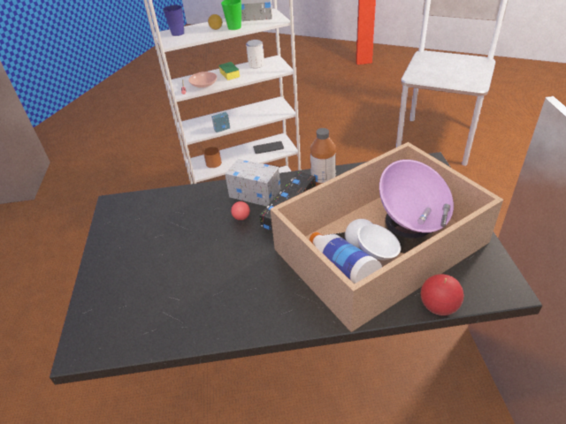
Is the bowl seen at (x=414, y=195) or the surface at (x=428, y=145) the nearer one? Answer: the bowl seen at (x=414, y=195)
Estimate the camera's range to the bottle seen at (x=346, y=256). I need it in cm. Answer: Roughly 87.6 cm from the viewpoint.
am i right that the surface at (x=376, y=164) is further from camera than the surface at (x=340, y=363)
(Y/N) Answer: N.
How far is it from the bowl seen at (x=414, y=195) over to the surface at (x=376, y=164) in cm? Answer: About 10.9 cm, straight-line.
what's the real distance the bottle seen at (x=346, y=256) to the surface at (x=39, y=313)
I need it in cm. Answer: My estimate is 172.7 cm.
At what distance from the camera does the surface at (x=39, y=313) appear in cm? Answer: About 206.9 cm.
Determine whether the surface at (x=271, y=349) is positioned at a distance of less than 140 cm from the camera. (Y/N) Answer: Y.
